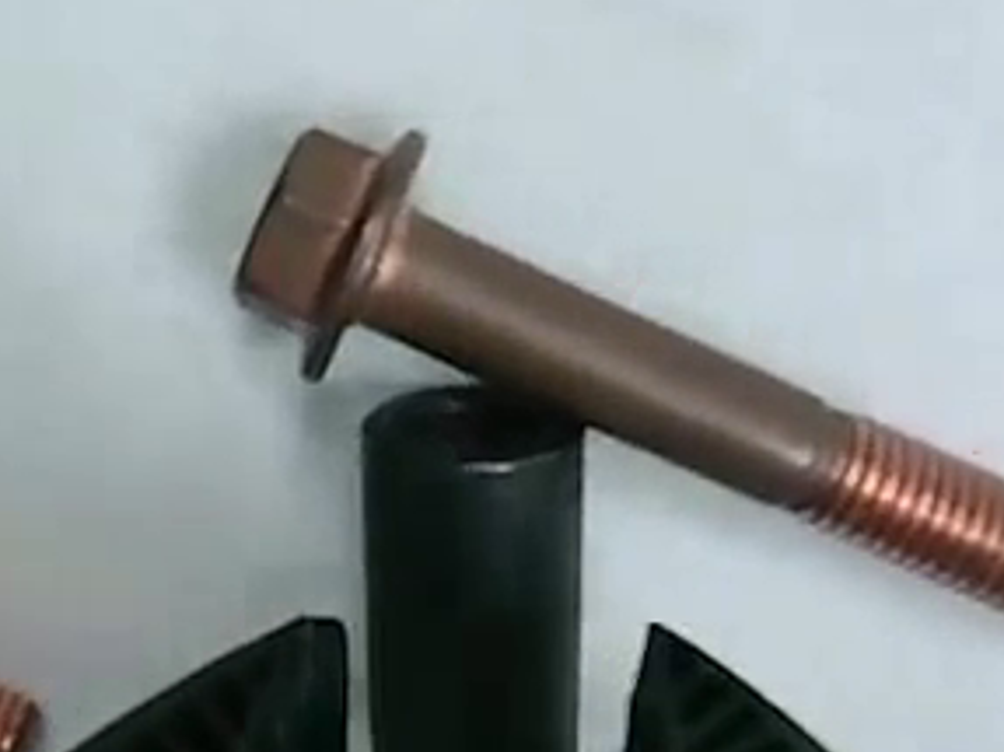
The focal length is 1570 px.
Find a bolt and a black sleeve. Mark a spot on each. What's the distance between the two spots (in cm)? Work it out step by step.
Bolt: pixel (676, 414), depth ≈ 12.1 cm
Black sleeve: pixel (470, 610), depth ≈ 12.6 cm
Difference in the image plane ≈ 2.2 cm
Depth difference = 12.6 − 12.1 = 0.5 cm
Straight-line distance = √(difference in the image plane² + depth difference²) = √(2.2² + 0.5²) = 2.3 cm
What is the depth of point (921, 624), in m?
0.132
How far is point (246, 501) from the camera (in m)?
0.137
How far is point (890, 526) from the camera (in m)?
0.125
